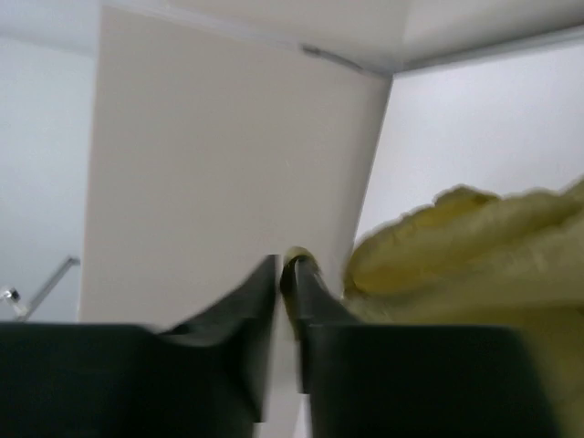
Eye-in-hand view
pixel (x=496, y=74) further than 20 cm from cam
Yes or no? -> yes
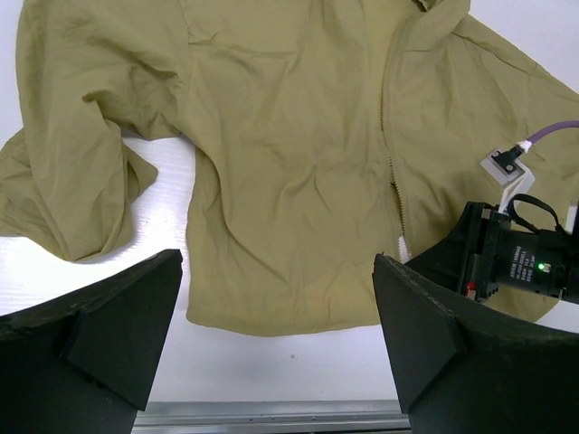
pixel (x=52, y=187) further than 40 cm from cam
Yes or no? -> no
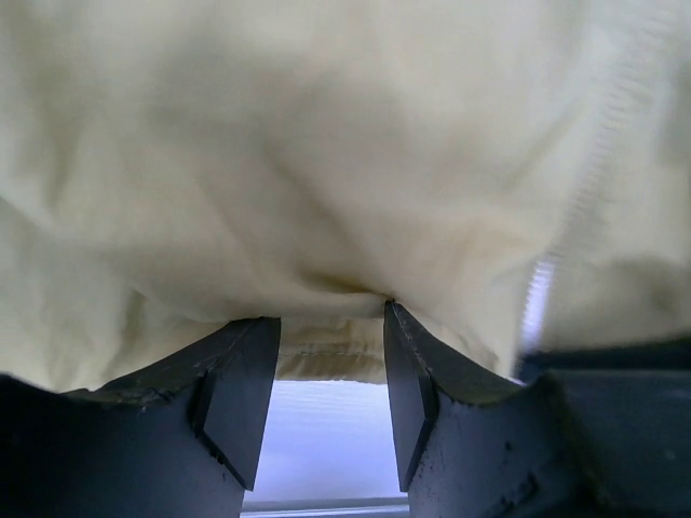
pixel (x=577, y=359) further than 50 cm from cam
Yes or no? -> no
